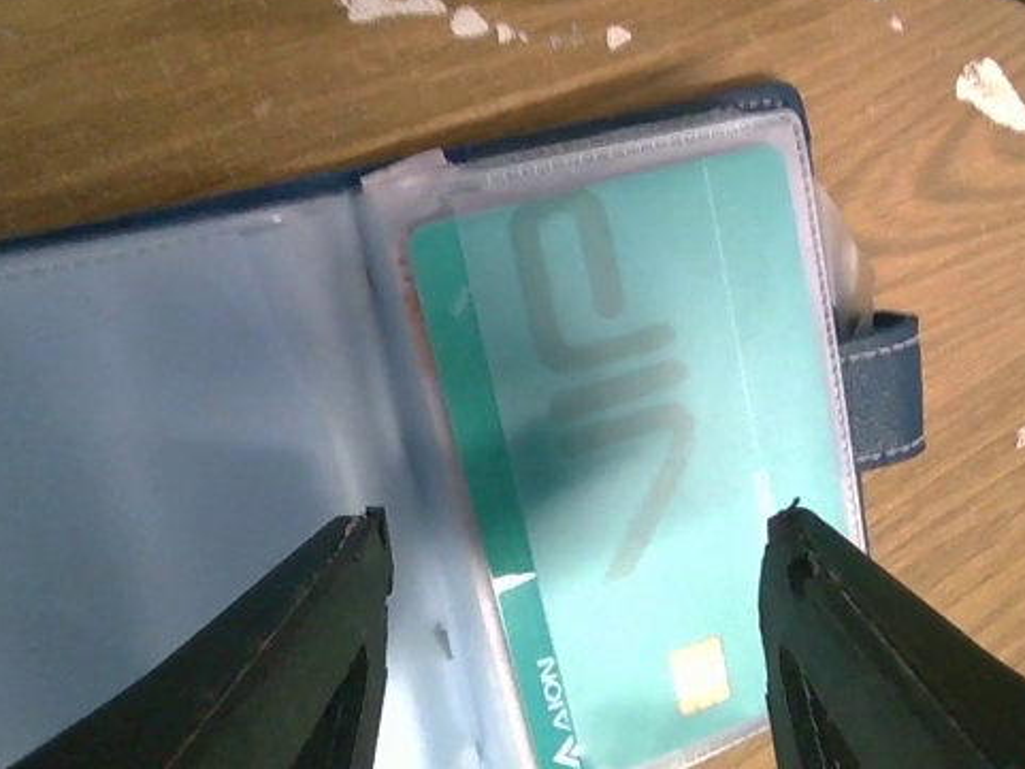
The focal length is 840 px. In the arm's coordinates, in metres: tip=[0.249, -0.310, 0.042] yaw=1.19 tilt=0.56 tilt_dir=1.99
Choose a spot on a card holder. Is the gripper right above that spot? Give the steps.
Card holder: pixel (148, 388)
Spot straight below the gripper: (516, 513)
Error right in the image ≈ -0.043 m
Error up in the image ≈ 0.022 m
Image right, in the arm's axes = (cos(yaw), sin(yaw)) = (cos(1.19), sin(1.19)) = (0.372, 0.928)
Image up, in the arm's axes = (-sin(yaw), cos(yaw)) = (-0.928, 0.372)
Move = error right · image right + error up · image up = -0.043 · (0.372, 0.928) + 0.022 · (-0.928, 0.372) = (-0.036, -0.032) m
Target = tip + move = (0.249, -0.310) + (-0.036, -0.032) = (0.213, -0.342) m
Distance to move = √((-0.036)² + (-0.032)²) = 0.048 m
Lined up (within 0.02 m)? 0.048 ≥ 0.02, so no
